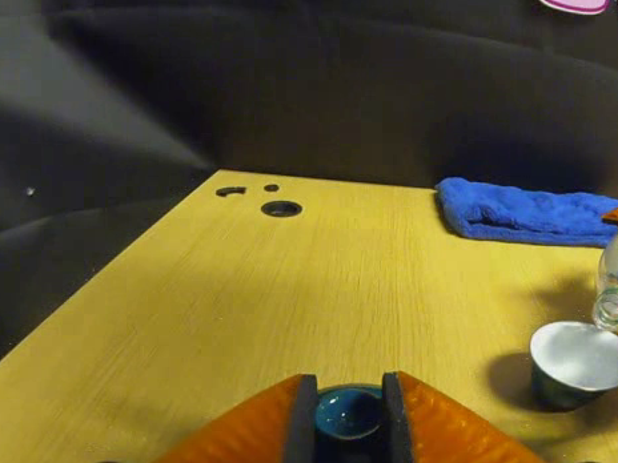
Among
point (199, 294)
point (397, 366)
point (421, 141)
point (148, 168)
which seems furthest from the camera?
point (148, 168)

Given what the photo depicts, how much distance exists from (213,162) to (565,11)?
597 mm

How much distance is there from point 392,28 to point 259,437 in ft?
1.737

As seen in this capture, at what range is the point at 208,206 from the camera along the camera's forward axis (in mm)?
583

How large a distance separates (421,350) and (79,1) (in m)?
0.653

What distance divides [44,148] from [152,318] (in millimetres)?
394

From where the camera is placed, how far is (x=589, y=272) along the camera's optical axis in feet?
1.373

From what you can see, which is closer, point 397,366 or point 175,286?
point 397,366

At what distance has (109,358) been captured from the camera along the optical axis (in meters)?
0.293

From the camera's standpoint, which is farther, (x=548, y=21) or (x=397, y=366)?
(x=548, y=21)

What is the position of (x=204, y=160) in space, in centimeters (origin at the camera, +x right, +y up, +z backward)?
(-17.3, 12.9, -66.9)

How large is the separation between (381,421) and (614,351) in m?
0.217

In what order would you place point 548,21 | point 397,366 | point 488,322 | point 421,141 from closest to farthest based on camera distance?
1. point 397,366
2. point 488,322
3. point 548,21
4. point 421,141

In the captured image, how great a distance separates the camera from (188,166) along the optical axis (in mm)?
665

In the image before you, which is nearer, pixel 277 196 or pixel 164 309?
pixel 164 309

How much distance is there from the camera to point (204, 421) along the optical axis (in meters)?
0.249

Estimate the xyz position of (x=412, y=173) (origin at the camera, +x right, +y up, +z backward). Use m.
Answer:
(0.159, 0.100, -0.629)

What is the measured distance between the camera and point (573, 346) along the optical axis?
251 millimetres

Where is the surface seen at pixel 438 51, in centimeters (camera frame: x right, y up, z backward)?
(17.0, 26.7, -48.8)

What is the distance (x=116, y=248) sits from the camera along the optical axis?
0.653 meters

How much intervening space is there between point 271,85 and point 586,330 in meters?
0.510

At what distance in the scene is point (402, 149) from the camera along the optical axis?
0.603 m

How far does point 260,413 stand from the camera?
0.398 feet
